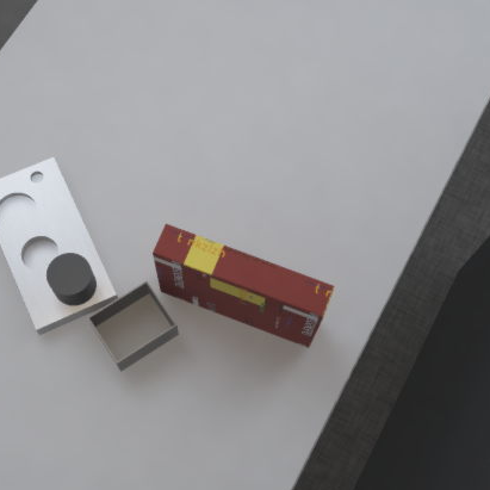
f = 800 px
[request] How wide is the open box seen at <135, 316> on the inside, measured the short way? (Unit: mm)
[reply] 55
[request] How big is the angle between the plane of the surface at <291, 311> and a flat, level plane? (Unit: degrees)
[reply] 89
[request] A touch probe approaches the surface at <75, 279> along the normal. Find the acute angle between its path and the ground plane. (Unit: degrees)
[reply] 90
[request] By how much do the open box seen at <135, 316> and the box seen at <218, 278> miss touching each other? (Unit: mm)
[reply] 10
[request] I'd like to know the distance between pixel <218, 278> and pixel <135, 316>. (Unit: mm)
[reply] 148
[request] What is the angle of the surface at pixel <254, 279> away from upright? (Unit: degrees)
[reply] 90
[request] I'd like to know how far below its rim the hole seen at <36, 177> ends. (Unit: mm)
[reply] 7
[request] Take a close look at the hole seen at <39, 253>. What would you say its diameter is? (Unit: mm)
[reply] 40
